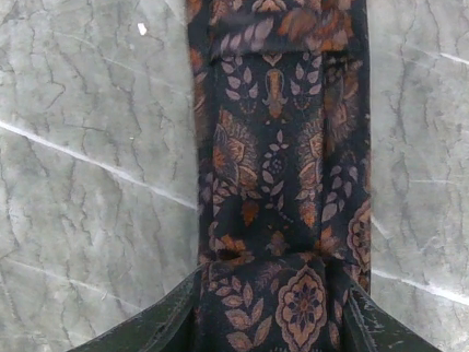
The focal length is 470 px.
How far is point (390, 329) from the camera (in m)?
0.094
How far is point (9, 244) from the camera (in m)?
0.163
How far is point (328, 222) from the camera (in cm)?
15.2
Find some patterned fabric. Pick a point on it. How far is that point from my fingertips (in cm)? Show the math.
Where the fingertips would meet: at (276, 278), depth ≈ 14.9 cm
Patterned fabric: at (276, 7), depth ≈ 14.6 cm
Ahead = object depth − fingertip depth = 14.6 − 14.9 = -0.3 cm
Right of the fingertips ≈ 0.0 cm
Down from the fingertips ≈ -8.4 cm
Distance = √(ahead² + right² + down²) = √((-0.3)² + 0.0² + (-8.4)²) = 8.4 cm
